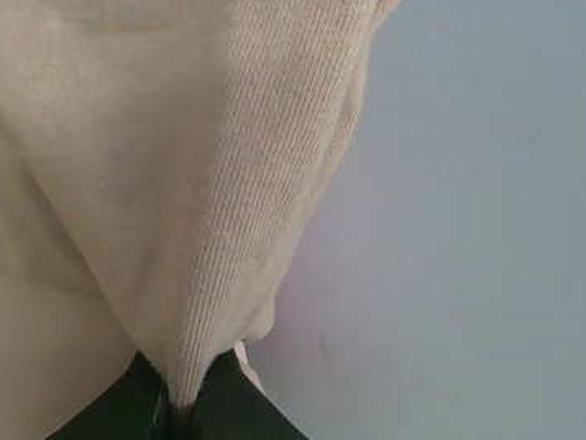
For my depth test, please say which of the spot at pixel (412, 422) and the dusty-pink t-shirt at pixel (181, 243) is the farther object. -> Looks like the spot at pixel (412, 422).
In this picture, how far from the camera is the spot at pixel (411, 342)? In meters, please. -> Somewhere near 0.331 m.
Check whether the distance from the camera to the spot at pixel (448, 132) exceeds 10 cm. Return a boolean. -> True
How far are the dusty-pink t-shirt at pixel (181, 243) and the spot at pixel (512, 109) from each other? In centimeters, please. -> My estimate is 21.7 cm.
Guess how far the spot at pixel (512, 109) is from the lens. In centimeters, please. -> Depth: 28.8 cm.
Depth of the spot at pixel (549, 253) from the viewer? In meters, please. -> About 0.279 m from the camera.
